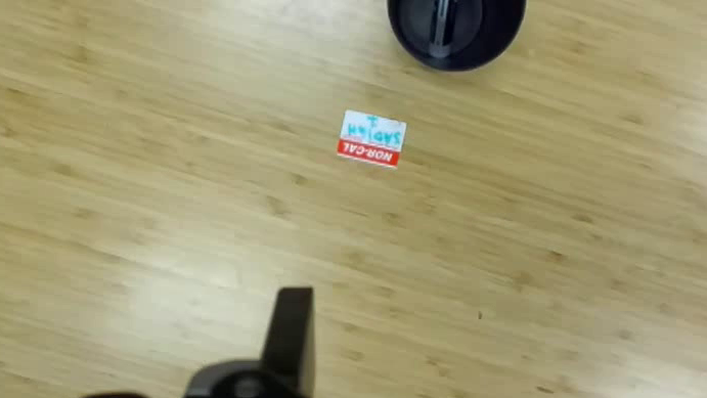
Give the pixel coordinates of the cup.
(496,7)

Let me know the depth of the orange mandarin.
not in frame

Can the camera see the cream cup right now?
no

Give the pixel coordinates of the red-and-white label.
(371,139)

Work out how far pixel (70,321) is from the camera's viewpoint.
0.659 m

